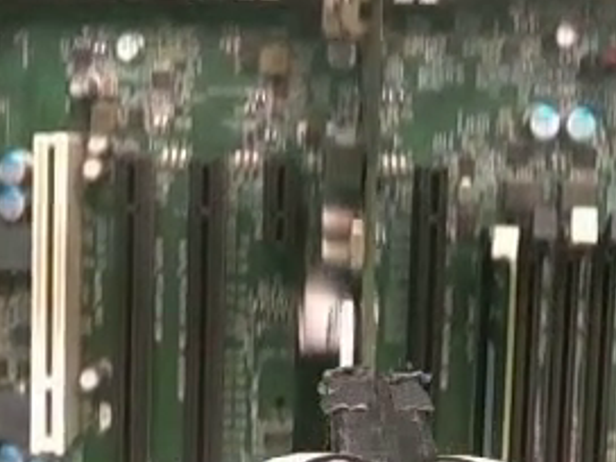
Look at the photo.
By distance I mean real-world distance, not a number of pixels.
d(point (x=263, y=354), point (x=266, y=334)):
0.6 centimetres.
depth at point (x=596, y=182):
24.4 centimetres.
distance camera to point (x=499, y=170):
24.6 centimetres.
